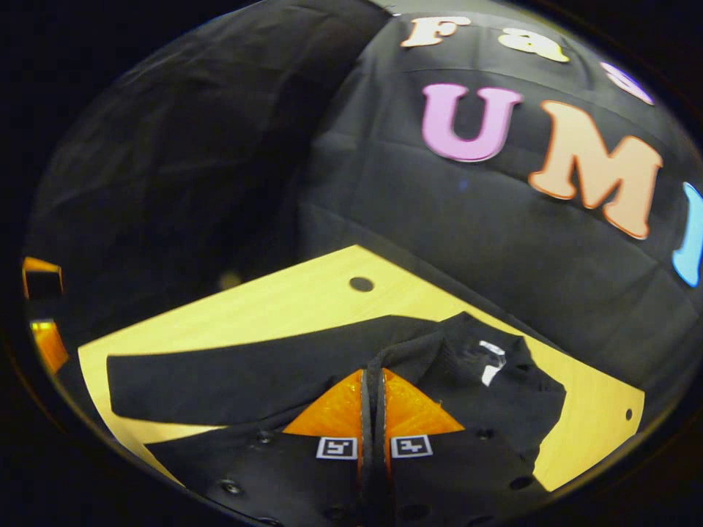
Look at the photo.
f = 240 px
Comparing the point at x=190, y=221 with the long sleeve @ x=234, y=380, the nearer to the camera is the long sleeve @ x=234, y=380.
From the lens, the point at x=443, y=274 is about 67.4 cm away.
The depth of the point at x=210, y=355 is 25.5 cm.
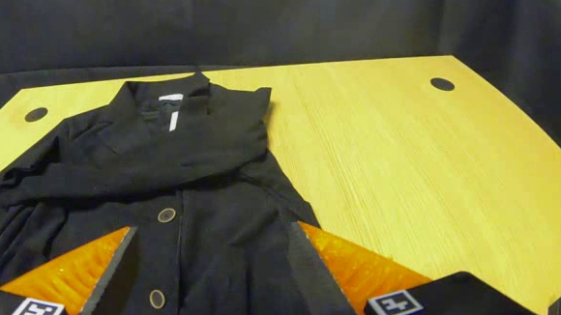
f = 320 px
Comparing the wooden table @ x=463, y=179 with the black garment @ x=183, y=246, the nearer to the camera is the black garment.
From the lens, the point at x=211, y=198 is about 33.4 cm away.
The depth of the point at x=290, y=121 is 46.7 cm.
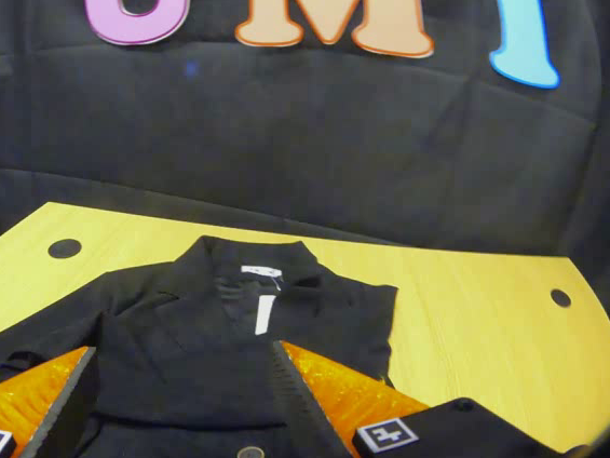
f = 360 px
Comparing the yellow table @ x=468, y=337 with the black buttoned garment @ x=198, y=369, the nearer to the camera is the black buttoned garment.
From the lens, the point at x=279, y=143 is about 65.2 cm away.
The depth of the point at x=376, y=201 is 67.8 cm.
